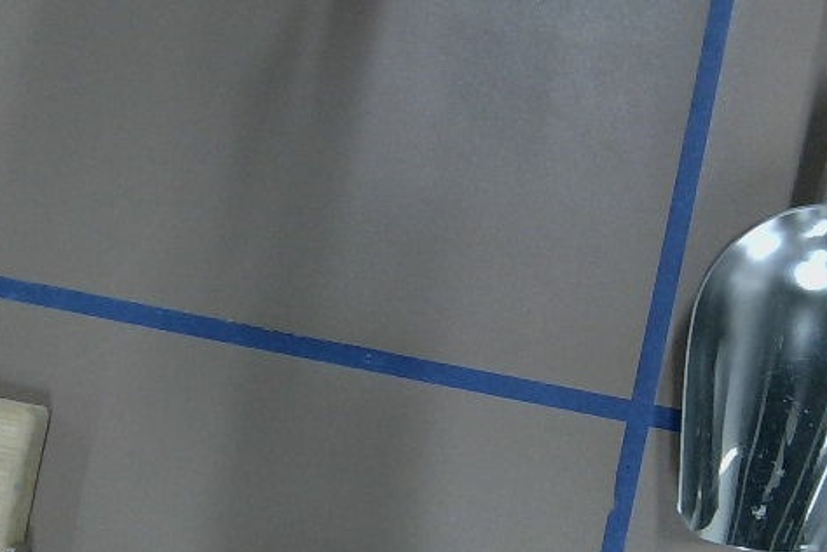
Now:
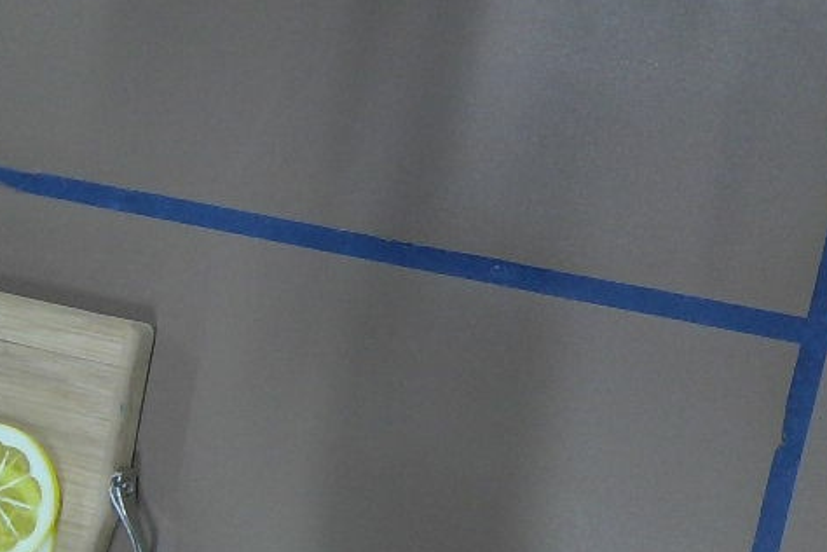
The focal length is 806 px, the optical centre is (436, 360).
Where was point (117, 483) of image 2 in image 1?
out of view
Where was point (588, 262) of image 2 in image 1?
[448, 352]
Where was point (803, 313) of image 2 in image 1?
[628, 396]
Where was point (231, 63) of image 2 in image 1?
[126, 170]
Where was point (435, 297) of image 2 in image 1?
[313, 382]
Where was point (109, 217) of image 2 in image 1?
[6, 307]
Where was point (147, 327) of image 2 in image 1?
[43, 410]
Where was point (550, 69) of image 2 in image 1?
[413, 184]
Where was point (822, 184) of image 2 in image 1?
[640, 287]
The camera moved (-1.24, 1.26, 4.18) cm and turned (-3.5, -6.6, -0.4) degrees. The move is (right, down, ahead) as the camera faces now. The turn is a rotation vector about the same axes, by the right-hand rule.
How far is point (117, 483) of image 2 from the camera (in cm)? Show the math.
Match in image 1: out of view, so can't triangulate
Depth by eye ≈ 33.3 cm
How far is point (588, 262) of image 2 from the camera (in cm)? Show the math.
Match in image 1: (448, 352)
Lens distortion: small
Corrected for the turn = (448, 352) rotated by (3.5, 6.6, 0.4) degrees = (542, 303)
Shift in x = 542 - 588 = -46 px
Pixels from centre = 542 - 436 = 106 px
Depth = (focal length · move right - pixels from centre · move ahead) / shift = (806 · (-1.24) - 106 · 4.18) / (-46) = (-999.44 - 443.08) / (-46) = -1442.52 / (-46) = 31.4 cm
